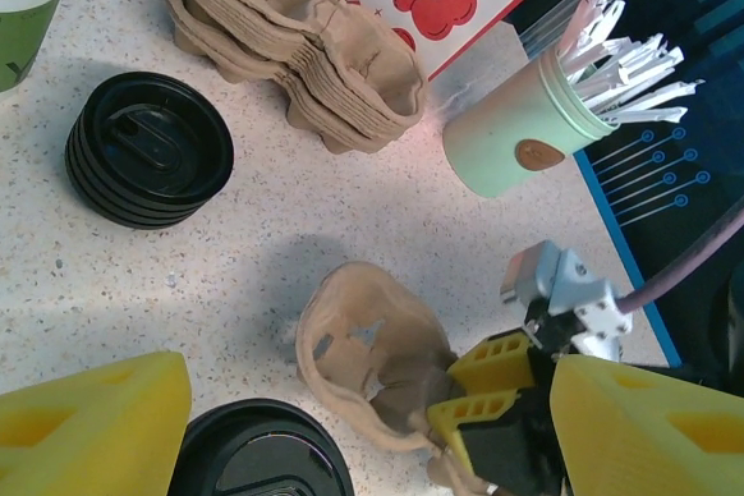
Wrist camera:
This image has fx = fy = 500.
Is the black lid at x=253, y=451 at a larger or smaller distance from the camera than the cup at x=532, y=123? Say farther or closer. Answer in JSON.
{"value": "closer"}
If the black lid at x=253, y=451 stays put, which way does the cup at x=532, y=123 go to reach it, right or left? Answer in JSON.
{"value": "left"}
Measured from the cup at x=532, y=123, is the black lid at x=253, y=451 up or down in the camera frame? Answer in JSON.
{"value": "down"}
